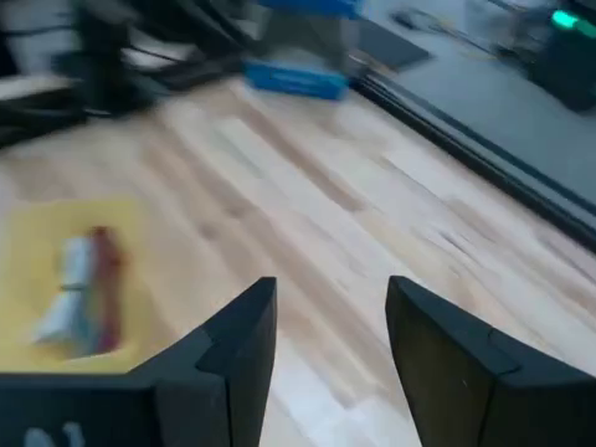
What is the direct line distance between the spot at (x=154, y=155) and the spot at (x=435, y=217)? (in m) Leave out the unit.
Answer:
0.421
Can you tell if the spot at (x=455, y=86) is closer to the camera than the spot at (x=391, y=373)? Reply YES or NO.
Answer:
NO.
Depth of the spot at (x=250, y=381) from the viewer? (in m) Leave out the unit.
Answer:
0.070
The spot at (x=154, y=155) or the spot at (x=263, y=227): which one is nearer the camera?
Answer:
spot at (x=263, y=227)
